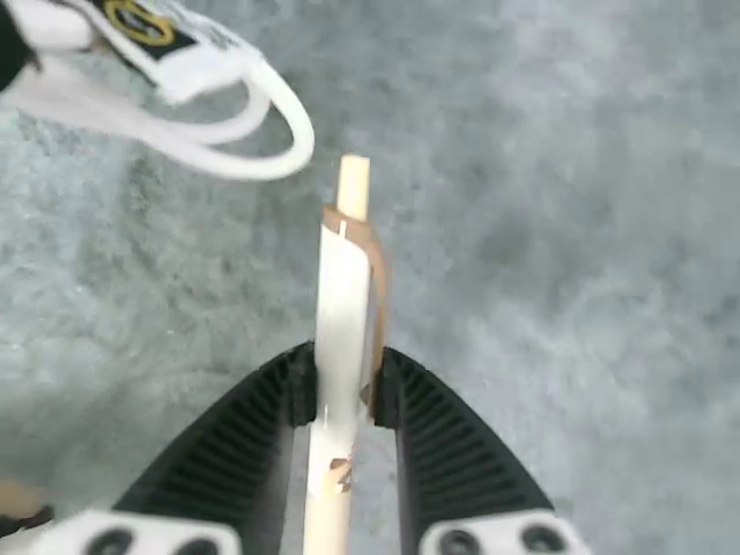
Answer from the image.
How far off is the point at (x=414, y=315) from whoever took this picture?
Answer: 7 inches.
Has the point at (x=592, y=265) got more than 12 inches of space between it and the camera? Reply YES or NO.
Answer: NO.
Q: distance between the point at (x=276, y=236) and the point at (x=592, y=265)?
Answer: 4 inches.
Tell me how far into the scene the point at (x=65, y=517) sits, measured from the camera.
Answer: 8 inches.
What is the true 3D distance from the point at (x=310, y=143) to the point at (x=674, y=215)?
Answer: 5 inches.
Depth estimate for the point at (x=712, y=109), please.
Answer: 6 inches.
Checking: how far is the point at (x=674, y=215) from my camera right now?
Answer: 7 inches.
